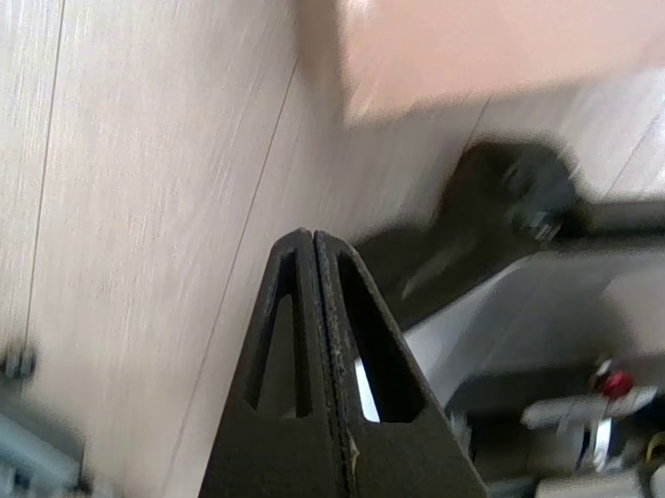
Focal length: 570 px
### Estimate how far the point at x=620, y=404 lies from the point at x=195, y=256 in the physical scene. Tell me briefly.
Roughly 436 millimeters in a straight line.

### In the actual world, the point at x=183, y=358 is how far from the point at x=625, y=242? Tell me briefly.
It's about 497 millimeters.

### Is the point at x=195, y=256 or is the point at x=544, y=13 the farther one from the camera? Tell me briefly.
The point at x=195, y=256 is further away.

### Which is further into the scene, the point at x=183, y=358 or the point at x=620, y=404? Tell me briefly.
The point at x=183, y=358 is the farther one.

